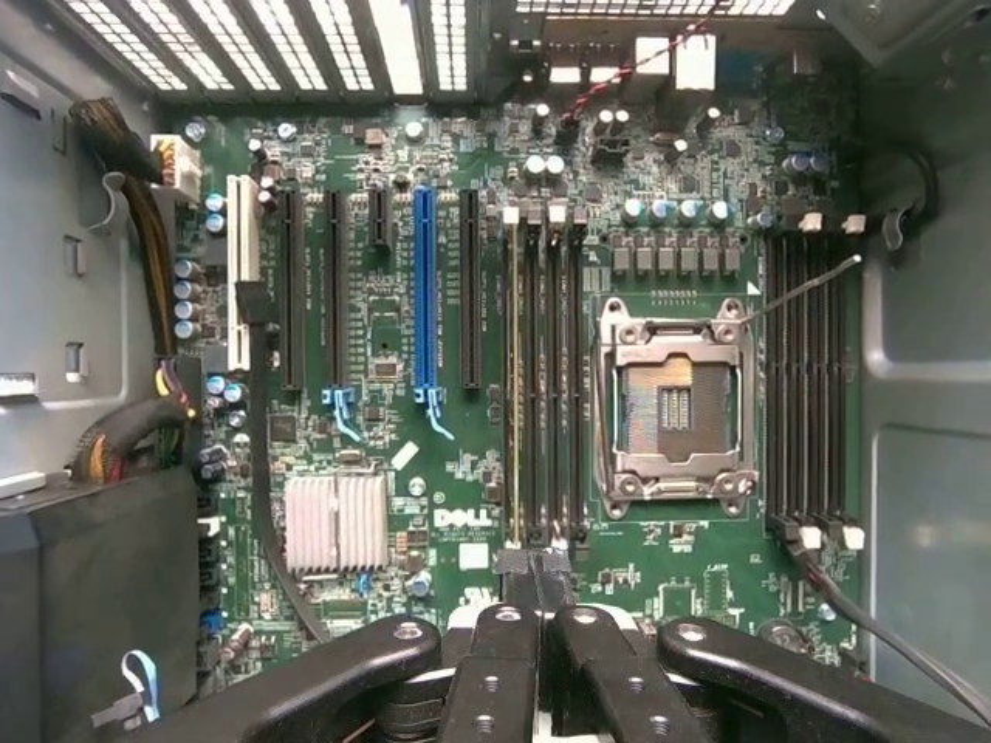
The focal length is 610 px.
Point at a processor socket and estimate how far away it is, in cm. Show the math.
Pixel: (675, 380)
Edge pixels: (673, 320), (675, 499)
Apparent size = sqrt((675 - 673)**2 + (499 - 320)**2) = 179 px
Actual size ~ 8.4 cm
Depth = focal length * actual size / apparent size = 610 * 8.4 / 179 = 28.6 cm
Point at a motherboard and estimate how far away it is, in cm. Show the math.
Pixel: (521, 356)
Edge pixels: (208, 389), (855, 369)
Apparent size = sqrt((855 - 208)**2 + (389 - 369)**2) = 647 px
Actual size ~ 30.2 cm
Depth = focal length * actual size / apparent size = 610 * 30.2 / 647 = 28.5 cm
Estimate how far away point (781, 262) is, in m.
0.287
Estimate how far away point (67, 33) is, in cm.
21.6
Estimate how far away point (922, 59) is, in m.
0.233
